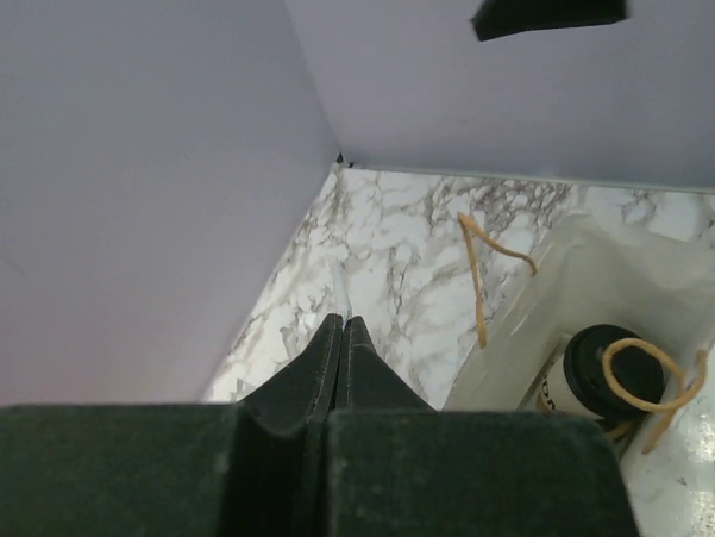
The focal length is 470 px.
Operator: From this vantage point, how far off is the spot at x=704, y=406? In mm, please. Digits only.
Robot: 504
Operator: From this vantage point, how far off is the spot at x=470, y=83? In mm, please. Digits only.
Robot: 723
Operator: From this vantage point, how far off is the spot at x=560, y=222? In mm, please. Digits only.
Robot: 384
Operator: From this vantage point, how far off is the spot at x=94, y=132? In mm, please. Digits only.
Robot: 487
Operator: From this vantage point, how far off is the spot at x=268, y=157? In mm, please. Digits only.
Robot: 751
Operator: From this vantage point, how far off is the spot at x=237, y=131? In mm, please. Digits only.
Robot: 677
